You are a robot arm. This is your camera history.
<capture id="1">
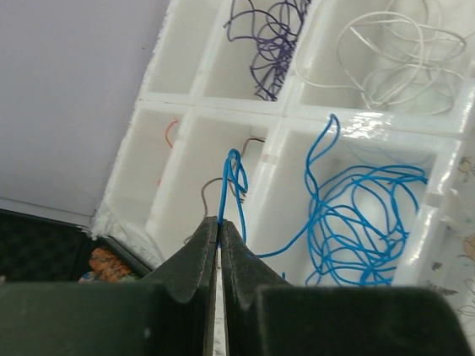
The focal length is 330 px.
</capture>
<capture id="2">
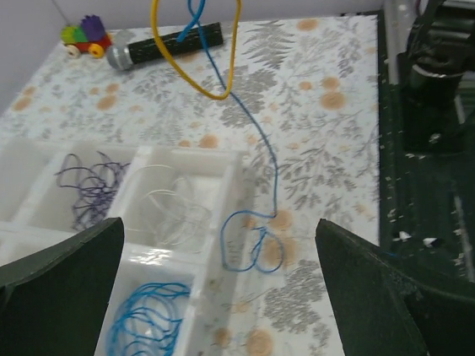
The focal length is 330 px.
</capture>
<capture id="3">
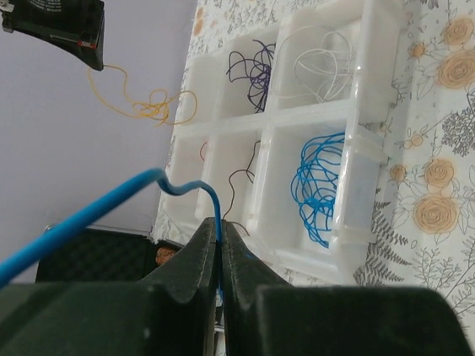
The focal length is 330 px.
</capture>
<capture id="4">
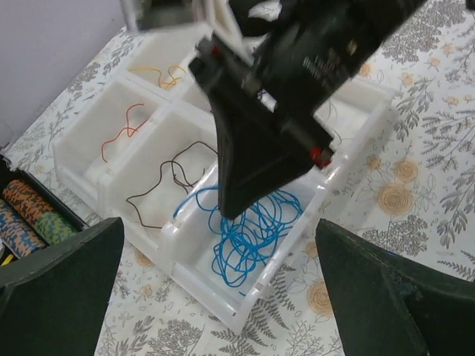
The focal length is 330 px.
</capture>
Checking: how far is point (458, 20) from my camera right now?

I'd estimate 50 cm.

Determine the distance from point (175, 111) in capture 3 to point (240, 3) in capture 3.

I'd say 29 cm.

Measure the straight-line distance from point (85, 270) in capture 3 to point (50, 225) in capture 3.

12 cm

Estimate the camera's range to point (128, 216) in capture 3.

About 75 cm from the camera.

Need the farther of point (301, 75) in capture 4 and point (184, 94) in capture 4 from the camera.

Point (184, 94) in capture 4 sits farther back.

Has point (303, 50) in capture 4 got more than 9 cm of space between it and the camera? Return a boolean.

True

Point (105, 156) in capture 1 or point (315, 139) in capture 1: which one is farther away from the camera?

Point (105, 156) in capture 1 is further away.

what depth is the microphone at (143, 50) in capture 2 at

63 cm or so.

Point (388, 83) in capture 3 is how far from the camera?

Somewhere near 38 cm.

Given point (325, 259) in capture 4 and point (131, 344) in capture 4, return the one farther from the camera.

My answer is point (131, 344) in capture 4.

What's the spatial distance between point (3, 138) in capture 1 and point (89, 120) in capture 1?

They're about 13 cm apart.

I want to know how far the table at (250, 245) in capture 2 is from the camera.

Close to 40 cm.

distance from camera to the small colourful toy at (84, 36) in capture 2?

Around 69 cm.

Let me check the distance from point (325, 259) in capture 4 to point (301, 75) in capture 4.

11 cm

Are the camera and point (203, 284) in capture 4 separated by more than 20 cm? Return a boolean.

True

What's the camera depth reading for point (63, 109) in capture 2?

62 cm or so.

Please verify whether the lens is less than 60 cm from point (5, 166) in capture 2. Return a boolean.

True

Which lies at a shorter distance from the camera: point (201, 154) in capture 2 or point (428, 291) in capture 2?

Point (428, 291) in capture 2 is the nearer one.

